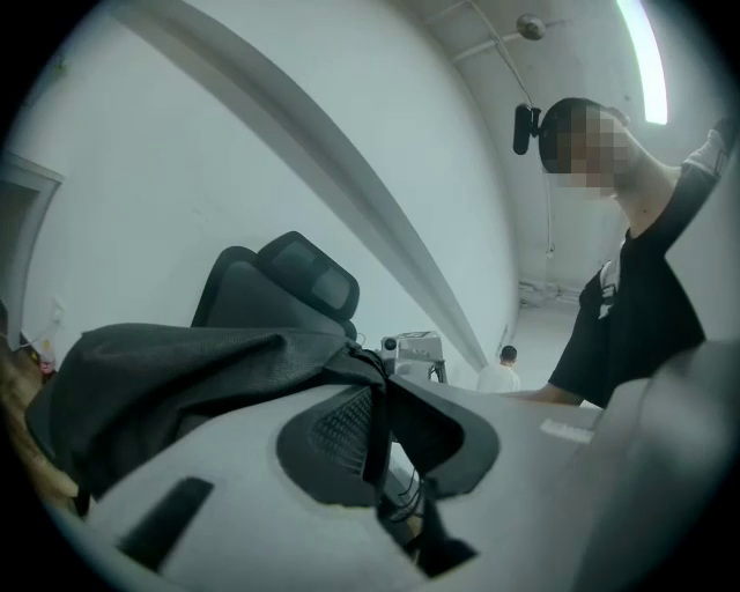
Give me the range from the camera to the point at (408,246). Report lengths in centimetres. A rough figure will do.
around 88 cm
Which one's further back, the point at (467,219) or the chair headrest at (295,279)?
the point at (467,219)
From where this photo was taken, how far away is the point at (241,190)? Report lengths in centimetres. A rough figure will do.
around 45 cm
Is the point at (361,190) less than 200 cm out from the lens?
yes
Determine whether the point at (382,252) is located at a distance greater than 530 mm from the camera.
yes
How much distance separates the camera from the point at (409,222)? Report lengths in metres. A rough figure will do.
around 0.71 m
